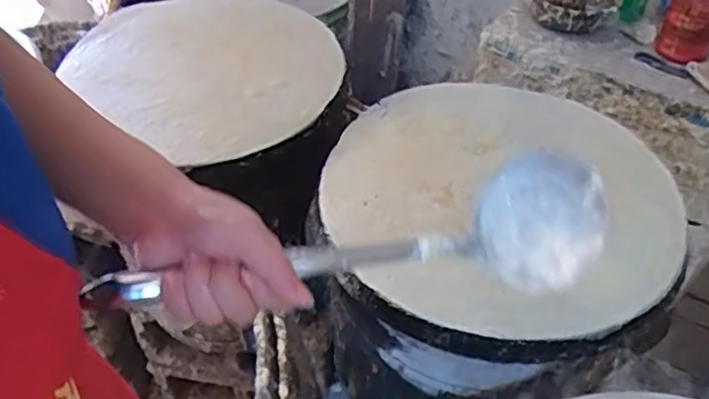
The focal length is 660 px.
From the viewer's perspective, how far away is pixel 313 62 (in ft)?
2.949

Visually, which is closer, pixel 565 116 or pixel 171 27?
pixel 565 116

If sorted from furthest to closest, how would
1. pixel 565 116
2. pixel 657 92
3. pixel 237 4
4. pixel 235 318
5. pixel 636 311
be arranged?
pixel 237 4
pixel 657 92
pixel 565 116
pixel 636 311
pixel 235 318

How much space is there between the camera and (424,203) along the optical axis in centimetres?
71.2

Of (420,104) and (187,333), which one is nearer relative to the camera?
(420,104)

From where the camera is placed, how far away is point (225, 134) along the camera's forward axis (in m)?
0.818

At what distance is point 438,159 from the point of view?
0.752 m

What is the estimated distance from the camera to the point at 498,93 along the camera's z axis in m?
0.849

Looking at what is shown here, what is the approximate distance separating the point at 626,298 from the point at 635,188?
12.5 cm

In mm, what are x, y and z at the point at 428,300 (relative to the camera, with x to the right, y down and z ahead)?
(70, 96, 624)

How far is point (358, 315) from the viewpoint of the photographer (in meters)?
0.714

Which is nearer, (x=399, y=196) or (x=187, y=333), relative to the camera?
(x=399, y=196)

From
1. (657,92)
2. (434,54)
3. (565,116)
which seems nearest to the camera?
(565,116)

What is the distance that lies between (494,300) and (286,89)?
416 millimetres

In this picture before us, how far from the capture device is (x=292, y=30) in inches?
37.27

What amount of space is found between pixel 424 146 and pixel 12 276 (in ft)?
1.789

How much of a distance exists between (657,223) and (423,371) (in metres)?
0.283

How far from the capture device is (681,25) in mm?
906

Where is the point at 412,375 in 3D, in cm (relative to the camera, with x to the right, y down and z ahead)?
(6.3, 18.9, 70.8)

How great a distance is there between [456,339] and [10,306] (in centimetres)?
41.4

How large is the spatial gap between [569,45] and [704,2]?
0.183m

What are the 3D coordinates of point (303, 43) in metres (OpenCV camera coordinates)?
(-0.072, -0.219, 0.925)

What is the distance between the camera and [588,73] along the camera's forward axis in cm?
93.8
